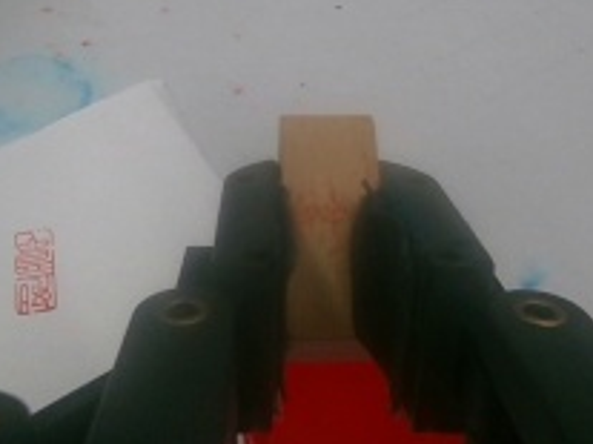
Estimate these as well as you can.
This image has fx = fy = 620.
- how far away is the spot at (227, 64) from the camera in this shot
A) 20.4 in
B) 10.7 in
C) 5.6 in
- B) 10.7 in
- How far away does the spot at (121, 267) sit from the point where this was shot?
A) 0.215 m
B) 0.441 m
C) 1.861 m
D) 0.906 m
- A) 0.215 m
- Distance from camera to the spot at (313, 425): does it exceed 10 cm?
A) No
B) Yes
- B) Yes
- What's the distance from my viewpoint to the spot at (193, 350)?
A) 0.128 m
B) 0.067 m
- B) 0.067 m
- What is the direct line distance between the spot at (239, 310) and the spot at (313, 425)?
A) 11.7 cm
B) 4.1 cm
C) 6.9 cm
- A) 11.7 cm
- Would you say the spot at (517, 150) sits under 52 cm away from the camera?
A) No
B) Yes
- B) Yes
